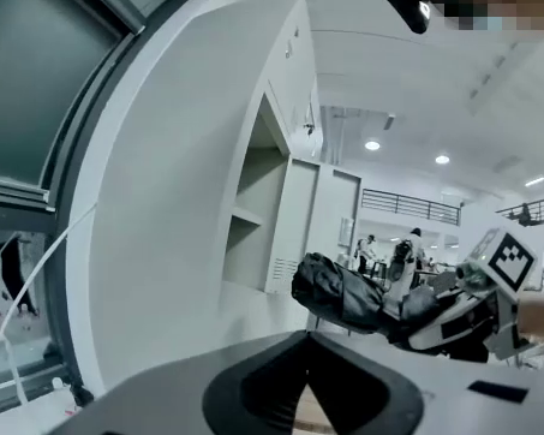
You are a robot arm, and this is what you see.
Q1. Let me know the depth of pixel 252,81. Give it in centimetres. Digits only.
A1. 29.1

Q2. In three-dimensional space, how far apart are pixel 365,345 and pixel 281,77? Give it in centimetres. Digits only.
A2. 49.4

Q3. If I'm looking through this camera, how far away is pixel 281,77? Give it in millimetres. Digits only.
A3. 373

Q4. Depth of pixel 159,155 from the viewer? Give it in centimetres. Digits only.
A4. 32.7

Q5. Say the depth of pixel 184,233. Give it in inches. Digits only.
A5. 10.8

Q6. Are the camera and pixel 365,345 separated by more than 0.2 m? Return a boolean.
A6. False

